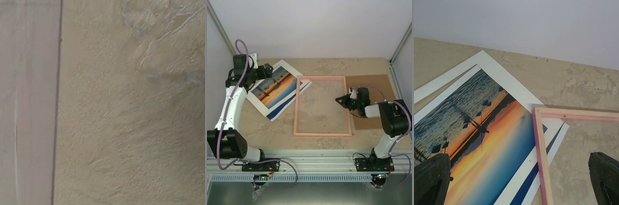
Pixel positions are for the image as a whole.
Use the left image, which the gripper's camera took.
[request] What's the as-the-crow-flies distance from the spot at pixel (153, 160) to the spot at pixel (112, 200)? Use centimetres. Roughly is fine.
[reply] Around 3 cm.
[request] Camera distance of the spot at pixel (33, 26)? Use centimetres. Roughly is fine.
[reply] Around 20 cm.
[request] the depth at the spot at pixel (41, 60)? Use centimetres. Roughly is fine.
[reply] Around 19 cm.
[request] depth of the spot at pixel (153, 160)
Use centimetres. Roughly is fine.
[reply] Around 13 cm.
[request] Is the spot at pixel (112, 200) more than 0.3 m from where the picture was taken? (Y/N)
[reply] N.
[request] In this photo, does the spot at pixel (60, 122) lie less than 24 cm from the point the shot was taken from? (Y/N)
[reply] Y.
